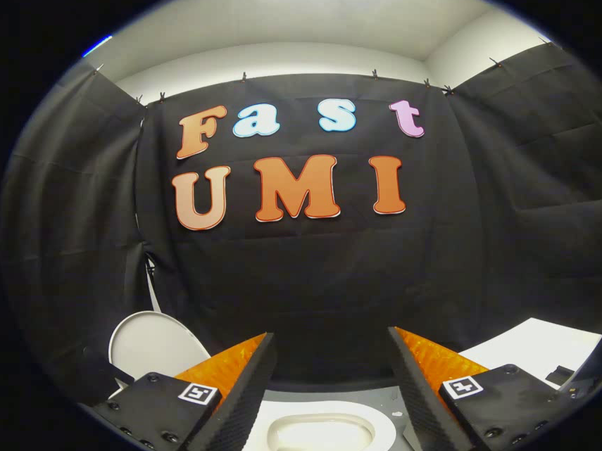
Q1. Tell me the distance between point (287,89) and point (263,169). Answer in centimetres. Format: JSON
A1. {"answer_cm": 62}

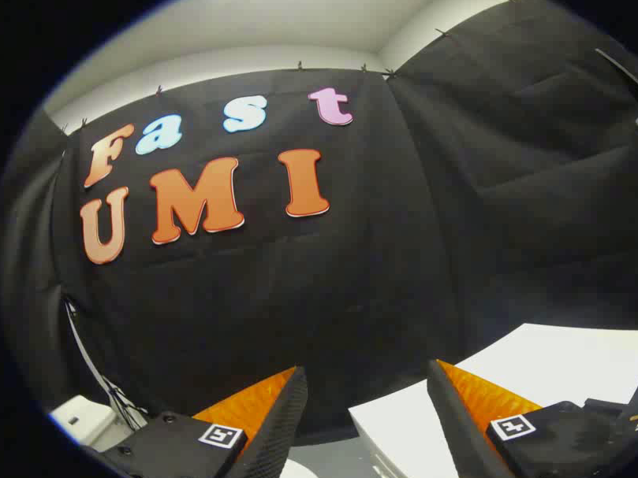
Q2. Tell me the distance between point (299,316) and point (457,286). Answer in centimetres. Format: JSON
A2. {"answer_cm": 76}

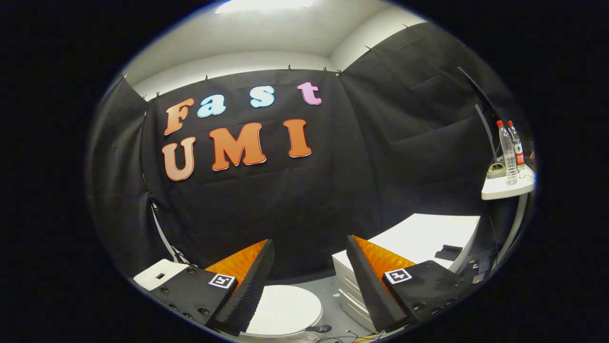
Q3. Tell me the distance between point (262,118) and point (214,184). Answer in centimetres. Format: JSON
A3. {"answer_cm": 67}

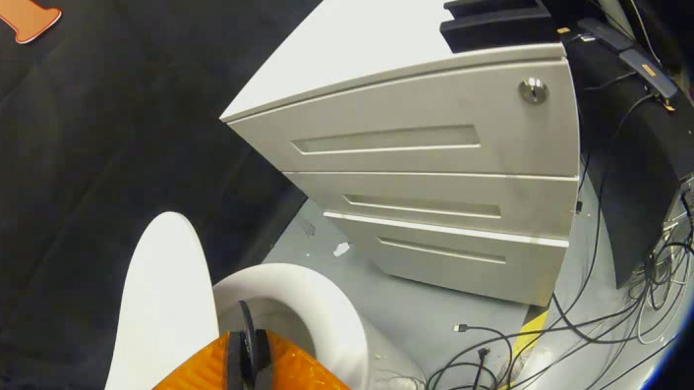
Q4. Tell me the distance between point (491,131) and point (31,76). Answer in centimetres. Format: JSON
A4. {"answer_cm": 113}

